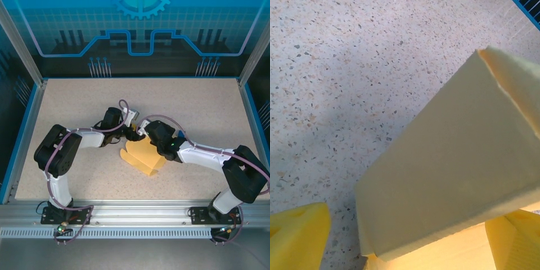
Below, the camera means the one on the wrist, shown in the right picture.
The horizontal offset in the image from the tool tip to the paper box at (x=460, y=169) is 16 millimeters right.
